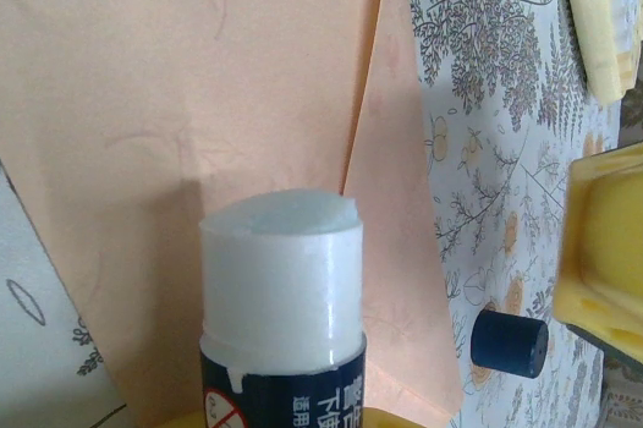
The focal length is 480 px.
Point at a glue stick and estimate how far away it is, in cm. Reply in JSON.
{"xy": [282, 344], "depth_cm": 6.0}
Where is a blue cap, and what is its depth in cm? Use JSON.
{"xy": [507, 341], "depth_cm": 19.7}
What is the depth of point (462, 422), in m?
0.21
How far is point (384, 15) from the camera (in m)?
0.13
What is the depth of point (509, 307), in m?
0.24
